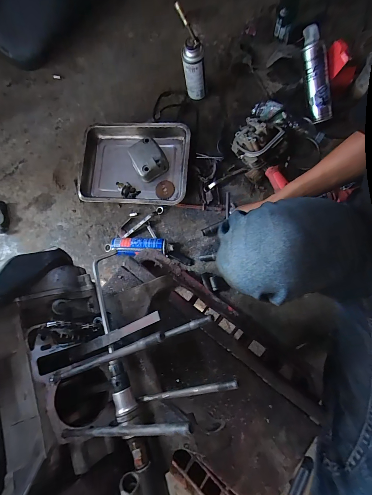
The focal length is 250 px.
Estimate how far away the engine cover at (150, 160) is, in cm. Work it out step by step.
Edges: (137, 141), (158, 177)
Actual size ≈ 13.1 cm
Size in pixels = √((158 - 137)² + (177 - 141)²) = 42 px
Depth = focal length · actual size / size in pixels = 250 · 13.1 / 42 = 78.0 cm
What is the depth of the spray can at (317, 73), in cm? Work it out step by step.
Edges: (311, 24), (321, 122)
Actual size ≈ 27.6 cm
Size in pixels = √((321 - 311)² + (122 - 24)²) = 99 px
Depth = focal length · actual size / size in pixels = 250 · 27.6 / 99 = 69.7 cm
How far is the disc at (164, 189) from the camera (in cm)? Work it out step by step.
Edges: (165, 180), (165, 200)
Actual size ≈ 6.5 cm
Size in pixels = 200 - 180 = 20 px
Depth = focal length · actual size / size in pixels = 250 · 6.5 / 20 = 81.2 cm
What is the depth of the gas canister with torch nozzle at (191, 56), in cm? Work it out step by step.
Edges: (178, 2), (192, 100)
Actual size ≈ 28.6 cm
Size in pixels = √((192 - 178)² + (100 - 2)²) = 99 px
Depth = focal length · actual size / size in pixels = 250 · 28.6 / 99 = 72.2 cm
